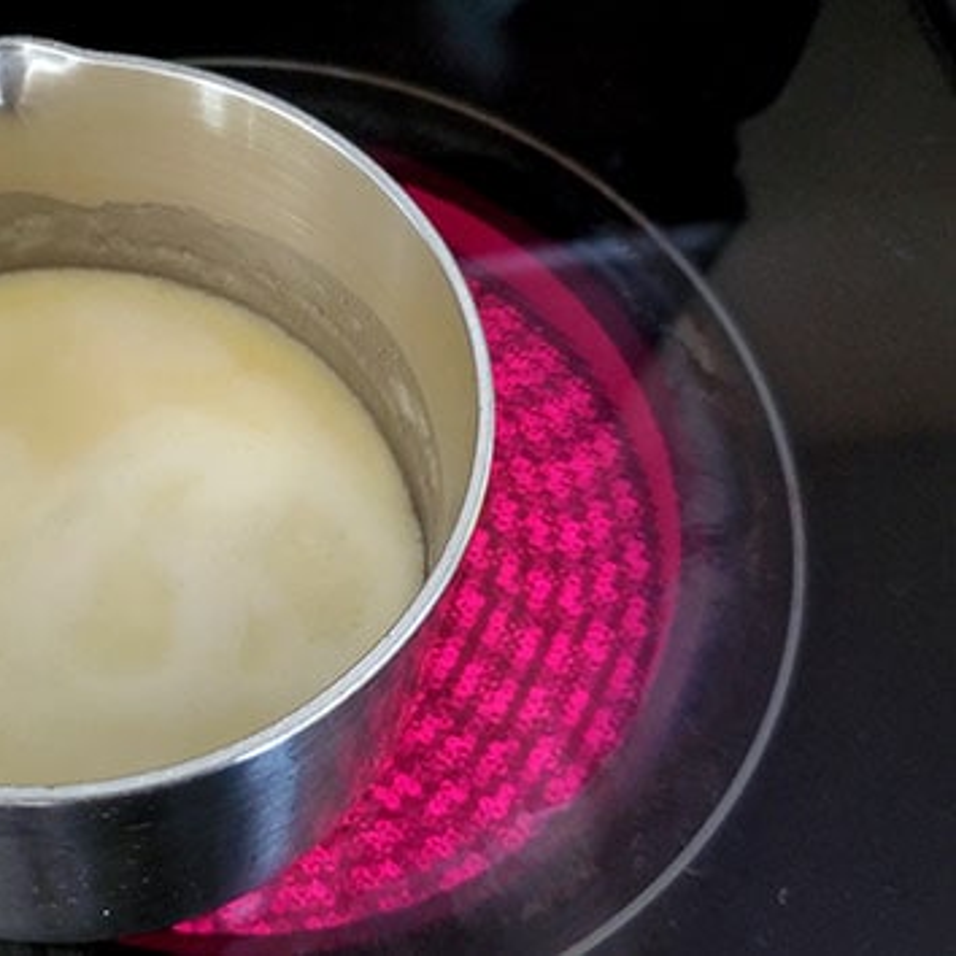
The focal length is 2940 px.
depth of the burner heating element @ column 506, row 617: 0.644m
